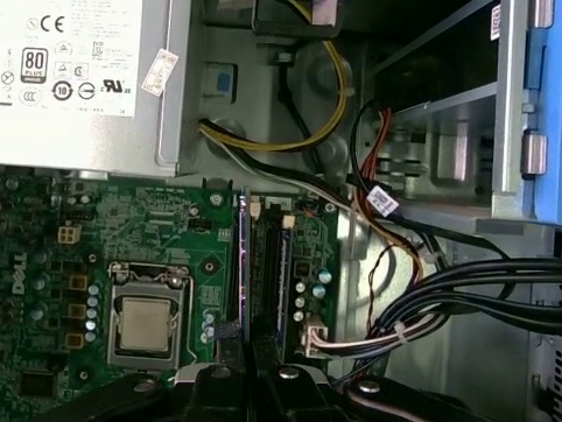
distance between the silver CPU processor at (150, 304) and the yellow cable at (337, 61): 18.3 cm
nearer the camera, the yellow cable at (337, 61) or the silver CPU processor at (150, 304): the yellow cable
